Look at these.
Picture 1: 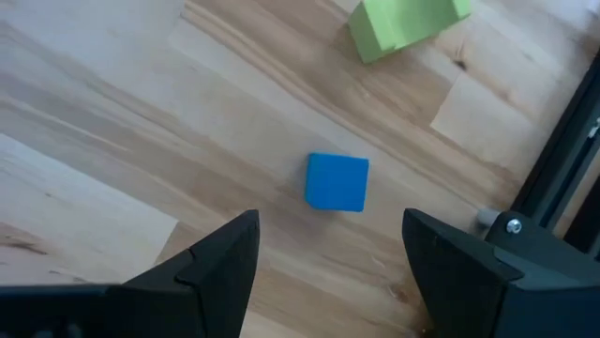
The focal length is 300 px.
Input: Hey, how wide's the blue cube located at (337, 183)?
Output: roughly 0.035 m
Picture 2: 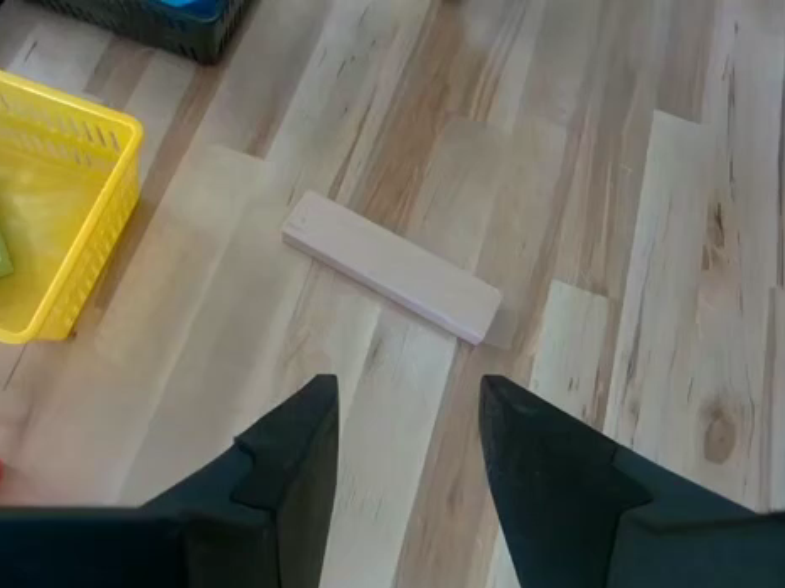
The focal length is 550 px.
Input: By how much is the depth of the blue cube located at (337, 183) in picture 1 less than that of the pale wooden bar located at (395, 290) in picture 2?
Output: 0.120 m
